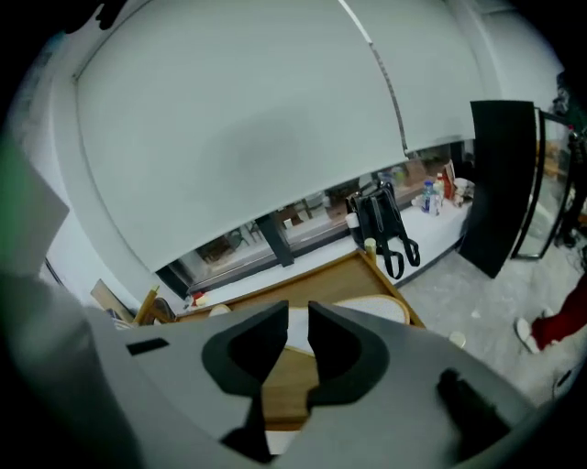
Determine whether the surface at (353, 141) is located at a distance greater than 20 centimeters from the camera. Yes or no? yes
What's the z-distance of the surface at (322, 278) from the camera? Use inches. 12.5 inches
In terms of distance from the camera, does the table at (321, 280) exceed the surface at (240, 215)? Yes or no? no
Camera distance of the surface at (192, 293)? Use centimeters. 90.6 centimeters
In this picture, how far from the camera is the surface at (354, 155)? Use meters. 0.552 meters
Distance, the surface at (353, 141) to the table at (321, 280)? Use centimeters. 59.9 centimeters
